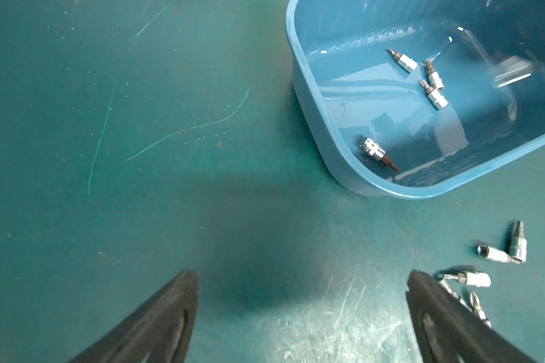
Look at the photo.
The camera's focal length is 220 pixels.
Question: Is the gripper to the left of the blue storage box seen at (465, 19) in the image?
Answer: yes

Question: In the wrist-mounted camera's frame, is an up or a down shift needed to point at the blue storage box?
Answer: up

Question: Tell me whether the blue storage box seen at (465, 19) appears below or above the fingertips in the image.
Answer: above

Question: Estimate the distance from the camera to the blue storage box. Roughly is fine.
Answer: ~24 cm

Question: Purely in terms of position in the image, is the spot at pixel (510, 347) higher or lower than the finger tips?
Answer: lower

